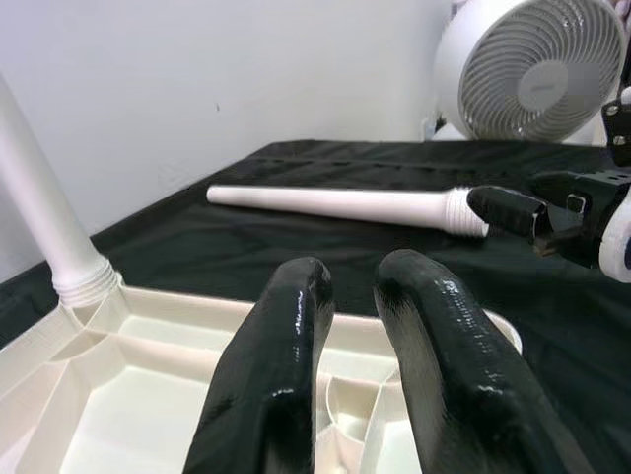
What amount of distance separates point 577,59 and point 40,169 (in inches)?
28.00

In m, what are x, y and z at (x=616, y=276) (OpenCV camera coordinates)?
(0.187, 0.026, 0.250)

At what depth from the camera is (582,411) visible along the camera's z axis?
23.9 cm

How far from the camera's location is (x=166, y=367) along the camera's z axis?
0.978 feet

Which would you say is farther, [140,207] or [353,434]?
[140,207]

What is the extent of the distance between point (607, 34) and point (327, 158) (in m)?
0.478

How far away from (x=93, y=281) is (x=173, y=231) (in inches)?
10.24

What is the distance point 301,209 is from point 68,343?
0.318m

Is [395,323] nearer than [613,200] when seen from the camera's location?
Yes

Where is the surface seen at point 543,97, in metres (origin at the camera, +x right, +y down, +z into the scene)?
(0.370, -0.223, 0.655)

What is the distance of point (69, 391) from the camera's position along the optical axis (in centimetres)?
27.9

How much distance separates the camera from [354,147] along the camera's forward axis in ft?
2.758

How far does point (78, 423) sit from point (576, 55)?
76.0 cm

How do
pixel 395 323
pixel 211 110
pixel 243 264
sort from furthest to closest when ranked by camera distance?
pixel 211 110 > pixel 243 264 > pixel 395 323

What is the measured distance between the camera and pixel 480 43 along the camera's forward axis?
596 mm

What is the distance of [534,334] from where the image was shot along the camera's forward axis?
293 mm

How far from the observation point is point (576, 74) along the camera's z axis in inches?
24.69

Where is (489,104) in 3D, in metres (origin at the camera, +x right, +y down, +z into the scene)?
(0.286, -0.216, 0.667)

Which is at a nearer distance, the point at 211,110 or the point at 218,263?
the point at 218,263

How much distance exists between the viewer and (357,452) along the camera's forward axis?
0.704 feet

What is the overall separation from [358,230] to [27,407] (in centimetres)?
34.6

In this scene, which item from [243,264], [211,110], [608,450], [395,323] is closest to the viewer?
[395,323]

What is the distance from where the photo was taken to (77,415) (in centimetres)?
27.1
